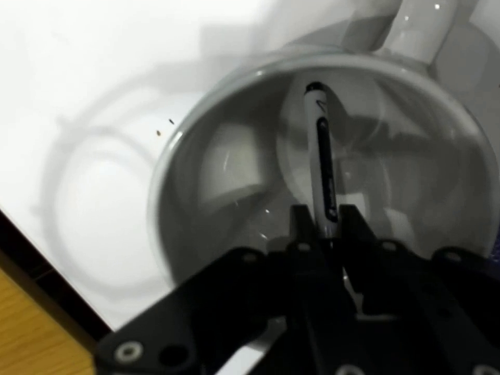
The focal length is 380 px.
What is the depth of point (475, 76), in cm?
19.5
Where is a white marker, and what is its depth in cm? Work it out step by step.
Pixel: (325, 156)
Opposite edges: (315, 82), (327, 239)
Size in pixels = √((327 - 315)² + (239 - 82)²) = 157 px
True size ≈ 7.1 cm
Depth = focal length · true size / size in pixels = 380 · 7.1 / 157 = 17.2 cm
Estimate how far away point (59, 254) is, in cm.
25.5
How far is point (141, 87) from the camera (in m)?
0.20
